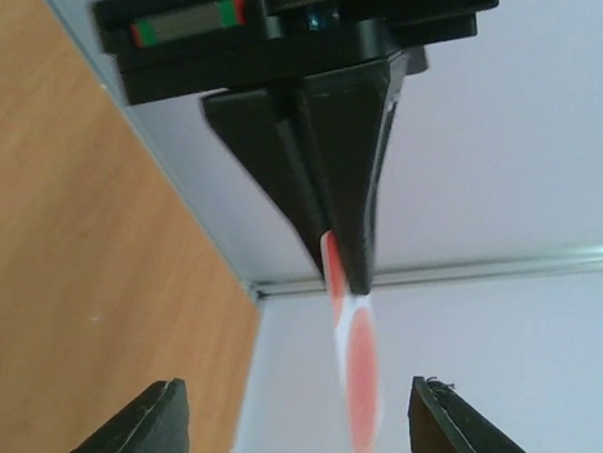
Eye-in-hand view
<question>Compare the depth of the spot at (251,392) and the spot at (116,417); which is closer to the camera?</question>
<answer>The spot at (116,417).</answer>
<question>Compare the depth of the spot at (171,222) and the spot at (109,281); which is closer to the camera?</question>
<answer>The spot at (109,281).</answer>
<question>Compare the depth of the spot at (429,340) and the spot at (549,181); which is closer to the camera?</question>
<answer>The spot at (549,181).</answer>
<question>Quick sanity check: the spot at (480,124) more than 1 meter out from the camera? Answer yes or no.</question>
<answer>No.</answer>
